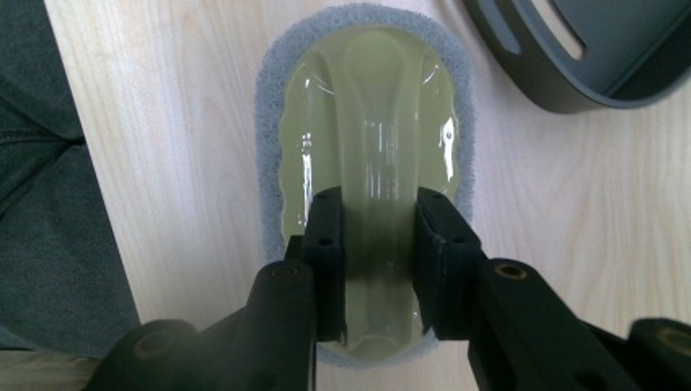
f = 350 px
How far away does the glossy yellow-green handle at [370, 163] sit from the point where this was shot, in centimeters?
9.4 centimeters
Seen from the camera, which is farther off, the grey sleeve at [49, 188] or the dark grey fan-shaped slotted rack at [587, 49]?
the grey sleeve
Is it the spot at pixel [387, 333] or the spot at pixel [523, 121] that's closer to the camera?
the spot at pixel [387, 333]
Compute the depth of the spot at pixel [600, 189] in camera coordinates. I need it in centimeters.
18.5 centimeters
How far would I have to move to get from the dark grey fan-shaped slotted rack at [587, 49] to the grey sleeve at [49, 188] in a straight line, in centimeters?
38.8 centimeters
